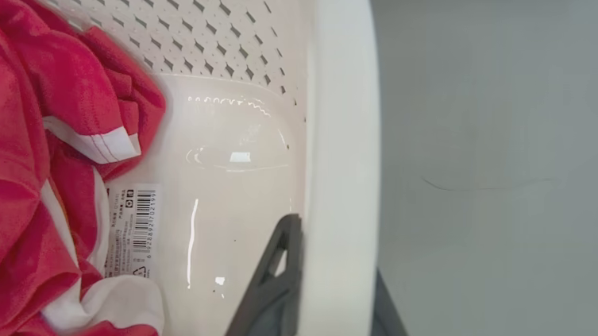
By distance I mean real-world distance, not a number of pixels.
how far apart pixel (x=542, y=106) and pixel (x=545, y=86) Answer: About 1.2 centimeters.
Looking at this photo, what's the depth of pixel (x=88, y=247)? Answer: About 17.0 centimeters.
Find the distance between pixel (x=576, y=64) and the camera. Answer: About 21.2 centimeters.
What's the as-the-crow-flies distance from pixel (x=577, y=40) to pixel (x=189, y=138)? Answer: About 21.8 centimeters.
